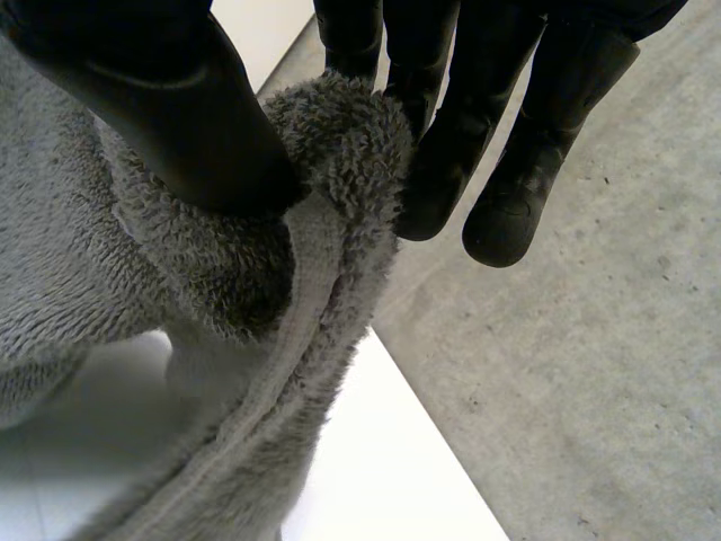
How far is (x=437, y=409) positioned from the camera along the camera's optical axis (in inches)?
28.22

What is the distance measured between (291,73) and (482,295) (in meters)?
0.626

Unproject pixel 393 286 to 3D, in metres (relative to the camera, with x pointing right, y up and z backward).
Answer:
(0.065, -0.035, -0.778)

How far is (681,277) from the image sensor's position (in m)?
0.548

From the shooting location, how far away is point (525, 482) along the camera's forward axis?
635 mm

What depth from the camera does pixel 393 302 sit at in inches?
30.48

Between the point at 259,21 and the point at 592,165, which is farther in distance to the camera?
the point at 259,21

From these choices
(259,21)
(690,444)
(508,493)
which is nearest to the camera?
(690,444)

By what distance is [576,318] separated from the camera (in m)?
0.611

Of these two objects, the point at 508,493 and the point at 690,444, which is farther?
the point at 508,493

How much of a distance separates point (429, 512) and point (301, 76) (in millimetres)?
833

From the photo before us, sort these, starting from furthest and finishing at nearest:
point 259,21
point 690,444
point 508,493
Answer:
point 259,21
point 508,493
point 690,444

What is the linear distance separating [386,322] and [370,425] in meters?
0.220

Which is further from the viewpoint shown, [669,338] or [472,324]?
[472,324]

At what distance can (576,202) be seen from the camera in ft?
2.037

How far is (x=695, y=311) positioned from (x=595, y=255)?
13.1 cm

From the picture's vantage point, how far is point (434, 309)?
73.1 cm

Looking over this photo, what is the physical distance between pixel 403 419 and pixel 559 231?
13.98 inches

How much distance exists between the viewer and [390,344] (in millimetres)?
773

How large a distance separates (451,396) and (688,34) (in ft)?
1.930

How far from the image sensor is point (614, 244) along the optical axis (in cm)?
59.2

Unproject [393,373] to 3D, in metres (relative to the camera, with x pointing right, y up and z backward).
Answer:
(0.061, -0.176, -0.734)

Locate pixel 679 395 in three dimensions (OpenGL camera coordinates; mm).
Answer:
(399, -158, -542)
